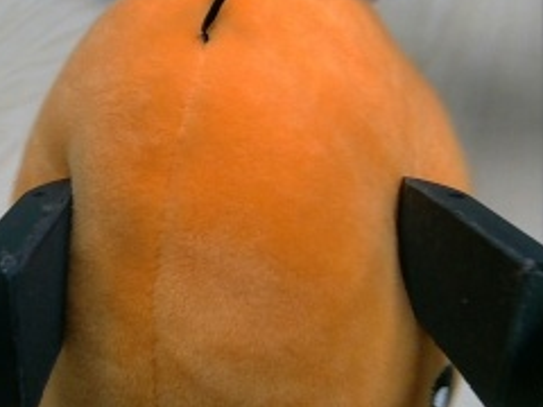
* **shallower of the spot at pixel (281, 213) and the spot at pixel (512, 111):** spot at pixel (281, 213)
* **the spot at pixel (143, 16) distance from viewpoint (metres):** 0.090
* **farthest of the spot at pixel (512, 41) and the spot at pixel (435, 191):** spot at pixel (512, 41)
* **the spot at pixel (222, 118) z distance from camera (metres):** 0.083
